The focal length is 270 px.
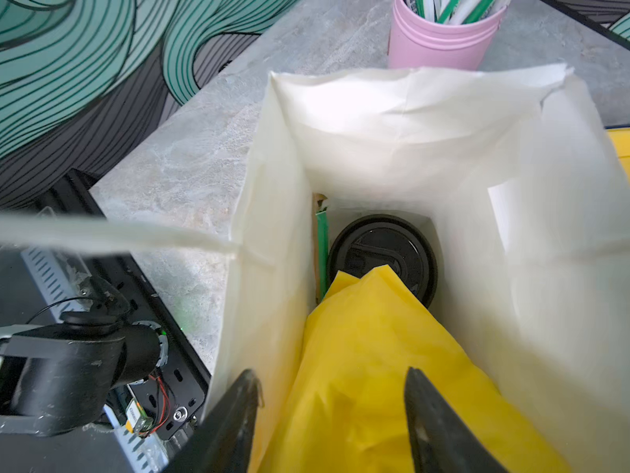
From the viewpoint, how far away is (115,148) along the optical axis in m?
0.483

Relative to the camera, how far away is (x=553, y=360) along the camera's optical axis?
0.343 feet

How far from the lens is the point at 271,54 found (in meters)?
0.450

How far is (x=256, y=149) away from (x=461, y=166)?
0.118 meters

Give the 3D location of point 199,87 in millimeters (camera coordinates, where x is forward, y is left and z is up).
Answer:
(510, 215, 263)

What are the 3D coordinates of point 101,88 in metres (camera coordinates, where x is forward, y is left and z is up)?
(0.412, 0.316, 0.207)

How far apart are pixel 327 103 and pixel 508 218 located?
10.1 cm

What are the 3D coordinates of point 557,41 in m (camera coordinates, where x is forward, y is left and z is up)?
(0.370, -0.360, 0.272)

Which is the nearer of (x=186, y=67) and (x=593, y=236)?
(x=593, y=236)

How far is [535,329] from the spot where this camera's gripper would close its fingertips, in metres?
0.095

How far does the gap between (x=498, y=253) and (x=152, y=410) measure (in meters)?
0.405

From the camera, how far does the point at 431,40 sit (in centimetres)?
24.2

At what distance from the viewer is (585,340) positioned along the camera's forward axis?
9.2 centimetres

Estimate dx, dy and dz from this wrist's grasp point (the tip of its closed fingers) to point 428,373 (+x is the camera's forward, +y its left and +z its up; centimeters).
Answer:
(3.3, -5.1, -1.3)

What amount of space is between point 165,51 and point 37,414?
45.8 cm

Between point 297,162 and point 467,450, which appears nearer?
point 467,450

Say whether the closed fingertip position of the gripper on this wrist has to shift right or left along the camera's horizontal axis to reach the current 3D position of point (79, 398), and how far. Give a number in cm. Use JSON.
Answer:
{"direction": "left", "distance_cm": 19.7}

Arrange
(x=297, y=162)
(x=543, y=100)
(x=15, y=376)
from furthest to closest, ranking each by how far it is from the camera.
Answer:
(x=15, y=376), (x=297, y=162), (x=543, y=100)

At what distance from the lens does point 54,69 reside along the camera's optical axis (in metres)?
0.366

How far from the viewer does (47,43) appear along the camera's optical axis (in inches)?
13.62

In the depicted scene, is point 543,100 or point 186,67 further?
point 186,67

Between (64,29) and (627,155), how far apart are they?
66.0 centimetres

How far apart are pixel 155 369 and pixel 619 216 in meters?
0.422

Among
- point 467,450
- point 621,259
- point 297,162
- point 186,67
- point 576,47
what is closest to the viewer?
point 467,450

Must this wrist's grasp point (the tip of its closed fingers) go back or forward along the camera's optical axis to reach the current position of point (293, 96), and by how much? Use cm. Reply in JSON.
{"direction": "forward", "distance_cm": 1.8}

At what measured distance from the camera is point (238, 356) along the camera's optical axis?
0.091 metres

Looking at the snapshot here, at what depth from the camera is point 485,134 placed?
123mm
